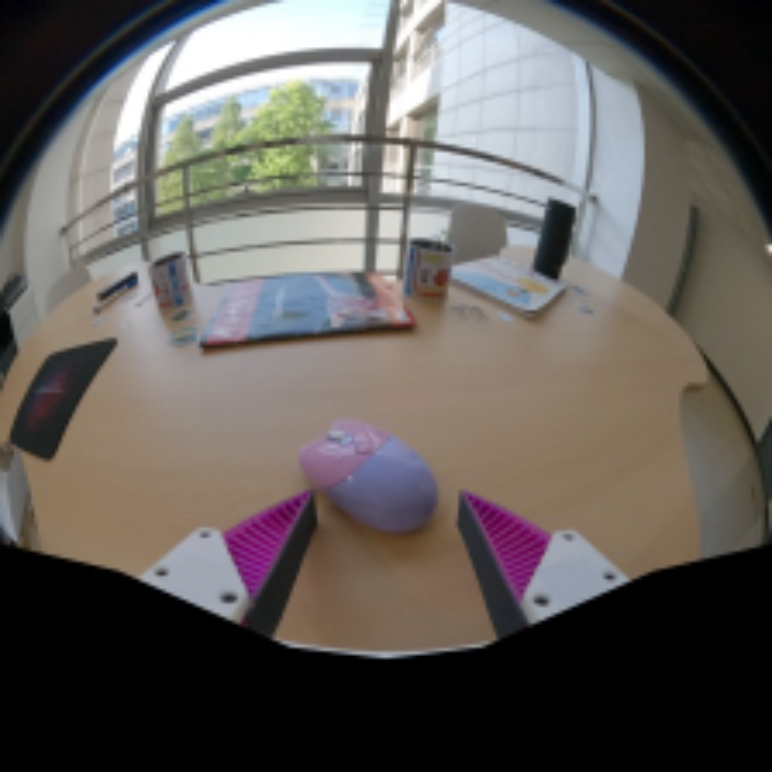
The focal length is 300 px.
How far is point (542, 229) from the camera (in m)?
0.60
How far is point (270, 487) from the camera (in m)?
0.20
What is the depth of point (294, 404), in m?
0.27
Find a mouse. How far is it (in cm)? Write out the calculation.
Pixel: (367, 473)
Edges: (344, 508), (400, 442)
Span in pixels = √((400 − 344)² + (508 − 442)²) = 87 px
Physical span ≈ 5.7 cm
Depth = focal length × physical span ÷ span in pixels = 300 × 5.7 ÷ 87 = 19.7 cm
